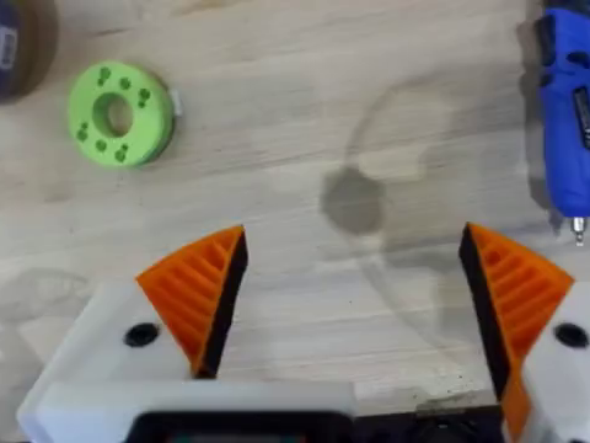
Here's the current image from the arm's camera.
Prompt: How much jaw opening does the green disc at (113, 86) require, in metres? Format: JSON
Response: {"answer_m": 0.089}

